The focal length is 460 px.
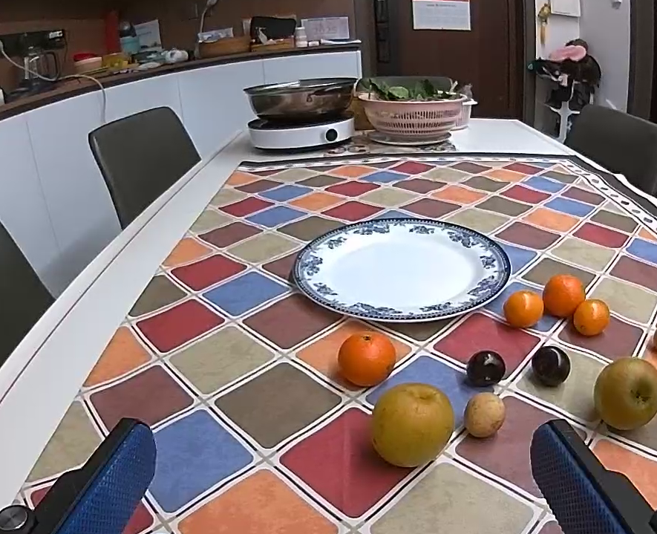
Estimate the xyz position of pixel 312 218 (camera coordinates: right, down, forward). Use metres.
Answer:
(-0.022, -0.065, 0.611)

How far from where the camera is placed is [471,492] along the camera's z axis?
0.739ft

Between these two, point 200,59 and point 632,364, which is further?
point 200,59

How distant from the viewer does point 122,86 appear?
146.9cm

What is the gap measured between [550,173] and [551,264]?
1.282ft

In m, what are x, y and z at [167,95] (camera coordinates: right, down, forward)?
(-0.726, -0.777, 1.871)

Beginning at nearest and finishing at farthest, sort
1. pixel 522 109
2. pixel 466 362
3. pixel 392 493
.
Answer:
pixel 392 493, pixel 466 362, pixel 522 109

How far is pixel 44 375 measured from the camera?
0.345 m

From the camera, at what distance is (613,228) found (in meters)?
0.532

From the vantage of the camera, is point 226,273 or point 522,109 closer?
point 226,273

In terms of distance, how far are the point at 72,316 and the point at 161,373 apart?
168 millimetres

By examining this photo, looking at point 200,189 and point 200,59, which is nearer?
point 200,189

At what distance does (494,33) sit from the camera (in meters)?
2.245

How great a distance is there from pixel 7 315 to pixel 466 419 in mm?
820

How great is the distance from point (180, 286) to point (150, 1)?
2.297 metres

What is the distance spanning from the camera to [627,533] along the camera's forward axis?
0.188ft

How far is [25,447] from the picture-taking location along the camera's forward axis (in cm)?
26.8

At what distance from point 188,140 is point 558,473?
1.237 metres

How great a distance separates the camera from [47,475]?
0.803ft

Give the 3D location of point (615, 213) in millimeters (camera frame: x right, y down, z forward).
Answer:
(424, -85, 579)

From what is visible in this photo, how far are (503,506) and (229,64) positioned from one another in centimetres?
215.0

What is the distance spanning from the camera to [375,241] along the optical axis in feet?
1.702

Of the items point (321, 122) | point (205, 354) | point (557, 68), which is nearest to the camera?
point (205, 354)
